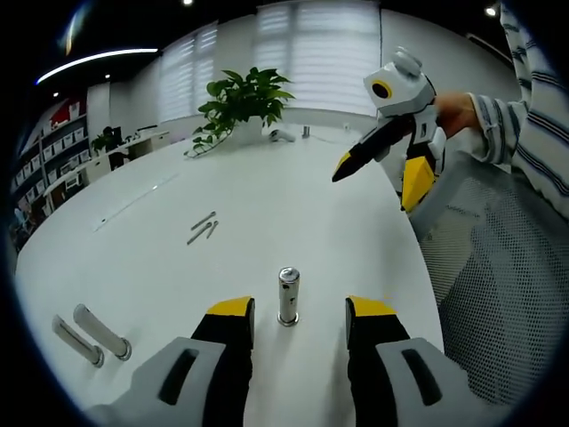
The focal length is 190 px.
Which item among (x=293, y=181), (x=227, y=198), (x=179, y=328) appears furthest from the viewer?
(x=293, y=181)

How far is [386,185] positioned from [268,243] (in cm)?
35.2

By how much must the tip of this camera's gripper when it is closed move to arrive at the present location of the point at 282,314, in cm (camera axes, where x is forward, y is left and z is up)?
(2.4, 1.6, -2.1)

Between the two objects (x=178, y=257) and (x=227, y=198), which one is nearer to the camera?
(x=178, y=257)

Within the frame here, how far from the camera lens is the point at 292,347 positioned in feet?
0.417

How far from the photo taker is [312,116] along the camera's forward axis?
2099mm

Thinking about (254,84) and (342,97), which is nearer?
(254,84)

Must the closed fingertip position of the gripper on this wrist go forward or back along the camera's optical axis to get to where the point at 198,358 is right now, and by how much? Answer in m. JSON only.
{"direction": "back", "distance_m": 0.069}

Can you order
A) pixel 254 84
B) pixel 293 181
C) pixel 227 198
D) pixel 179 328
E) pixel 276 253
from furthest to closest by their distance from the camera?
pixel 254 84
pixel 293 181
pixel 227 198
pixel 276 253
pixel 179 328

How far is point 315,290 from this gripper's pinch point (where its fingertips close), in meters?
0.067

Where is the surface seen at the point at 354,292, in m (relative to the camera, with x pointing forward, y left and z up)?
(0.177, -0.059, -0.077)

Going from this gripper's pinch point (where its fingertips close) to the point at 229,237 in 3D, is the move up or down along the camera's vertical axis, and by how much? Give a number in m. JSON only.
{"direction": "up", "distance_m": 0.033}

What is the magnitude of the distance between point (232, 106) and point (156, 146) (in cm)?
256.9

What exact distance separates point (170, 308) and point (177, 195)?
0.275 meters

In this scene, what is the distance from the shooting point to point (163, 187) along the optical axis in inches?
14.89

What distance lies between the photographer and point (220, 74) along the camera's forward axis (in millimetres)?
2035

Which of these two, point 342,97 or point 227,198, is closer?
point 227,198

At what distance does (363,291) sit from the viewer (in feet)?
0.583

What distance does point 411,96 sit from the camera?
0.476ft

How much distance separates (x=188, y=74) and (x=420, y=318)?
3.759 meters

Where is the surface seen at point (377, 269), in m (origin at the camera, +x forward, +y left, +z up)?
(0.203, -0.095, -0.062)

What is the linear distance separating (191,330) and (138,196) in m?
0.392

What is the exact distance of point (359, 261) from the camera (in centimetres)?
21.4

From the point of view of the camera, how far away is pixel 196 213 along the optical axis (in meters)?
0.286

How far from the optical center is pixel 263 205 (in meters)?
0.314

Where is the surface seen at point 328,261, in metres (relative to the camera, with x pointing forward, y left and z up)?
(0.215, -0.037, -0.051)

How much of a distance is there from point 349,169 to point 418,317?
211mm
